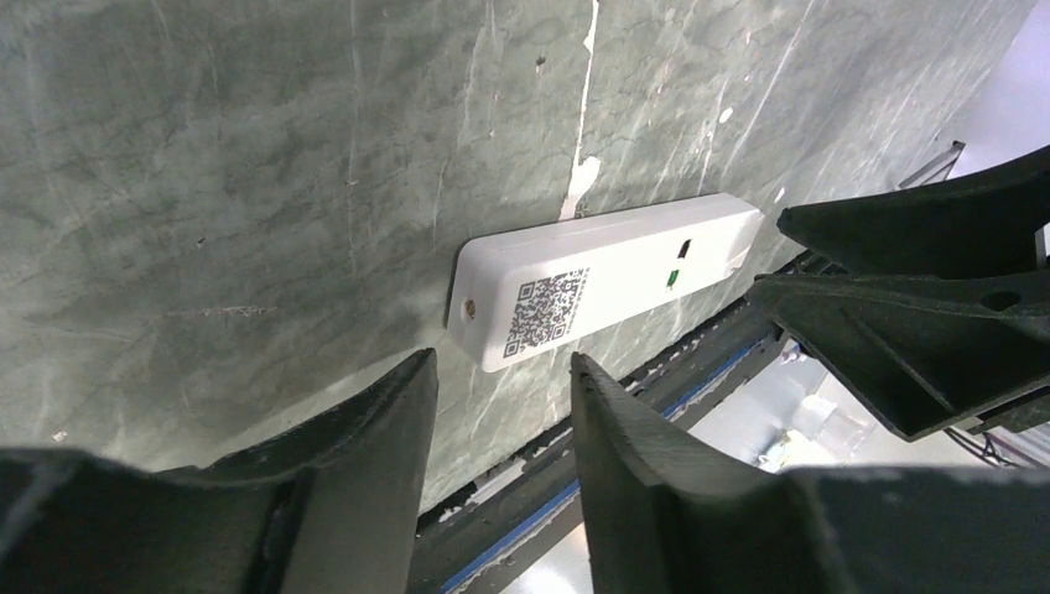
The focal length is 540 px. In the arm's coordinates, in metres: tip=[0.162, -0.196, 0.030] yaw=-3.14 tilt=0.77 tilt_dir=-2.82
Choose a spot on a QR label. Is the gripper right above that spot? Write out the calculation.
QR label: pixel (549, 296)
Going straight down, the gripper lands at: (493, 356)
Offset right in the image: about 0.019 m
Offset up in the image: about 0.012 m
Image right, in the arm's axes = (cos(yaw), sin(yaw)) = (cos(-3.14), sin(-3.14)) = (-1.000, -0.002)
Image up, in the arm's axes = (-sin(yaw), cos(yaw)) = (0.002, -1.000)
Move = offset right * image right + offset up * image up = 0.019 * (-1.000, -0.002) + 0.012 * (0.002, -1.000) = (-0.019, -0.012) m
Target = tip + move = (0.162, -0.196) + (-0.019, -0.012) = (0.143, -0.208) m
Length of the move = sqrt((-0.019)^2 + (-0.012)^2) = 0.022 m
Lined up (within 0.02 m)? 0.022 >= 0.02, so no
